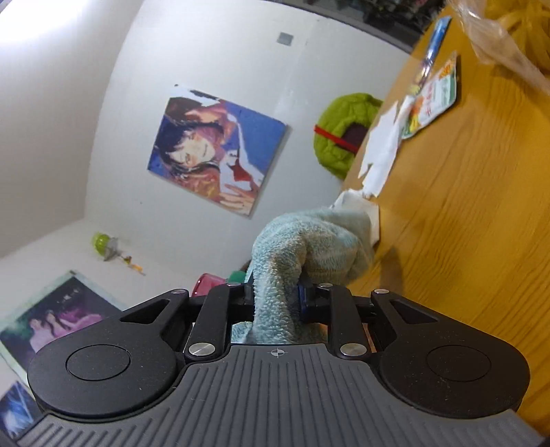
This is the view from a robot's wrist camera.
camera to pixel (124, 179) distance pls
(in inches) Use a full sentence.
From the lens, pixel (124, 179) is about 72.6 in away.
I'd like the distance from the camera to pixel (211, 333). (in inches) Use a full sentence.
Looking through the camera, pixel (211, 333) is about 2.5 in away.
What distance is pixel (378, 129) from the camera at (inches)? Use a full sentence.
Pixel (378, 129) lies at roughly 23.0 in from the camera.
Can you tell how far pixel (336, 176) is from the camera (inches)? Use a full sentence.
Along the camera's viewing axis, pixel (336, 176) is 62.7 in out.
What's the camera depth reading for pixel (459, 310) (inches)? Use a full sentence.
The camera sees pixel (459, 310) at a depth of 5.7 in.
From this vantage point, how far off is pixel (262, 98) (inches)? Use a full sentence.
Looking through the camera, pixel (262, 98) is about 61.0 in away.
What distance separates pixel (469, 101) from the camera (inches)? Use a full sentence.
Along the camera's viewing axis, pixel (469, 101) is 8.4 in out.
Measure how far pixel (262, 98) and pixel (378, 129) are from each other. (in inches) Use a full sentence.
From pixel (262, 98) to pixel (378, 129) it is 46.2 in.
